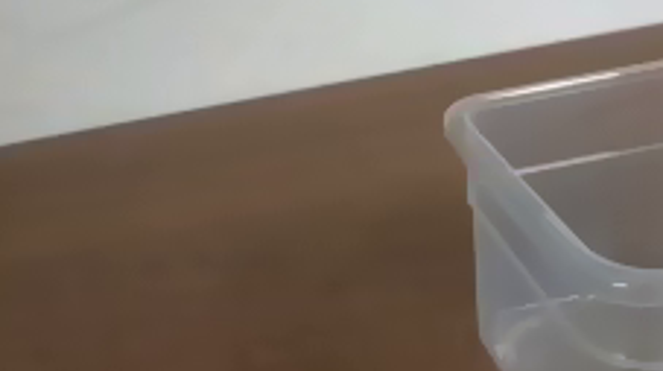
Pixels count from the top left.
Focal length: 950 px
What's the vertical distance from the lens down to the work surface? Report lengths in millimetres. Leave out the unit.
252
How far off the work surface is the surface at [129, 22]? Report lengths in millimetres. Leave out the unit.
67
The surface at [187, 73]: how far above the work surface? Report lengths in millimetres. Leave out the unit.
26
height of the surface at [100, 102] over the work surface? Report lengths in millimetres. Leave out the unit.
17
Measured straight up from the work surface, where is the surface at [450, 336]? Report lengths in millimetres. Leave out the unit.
0
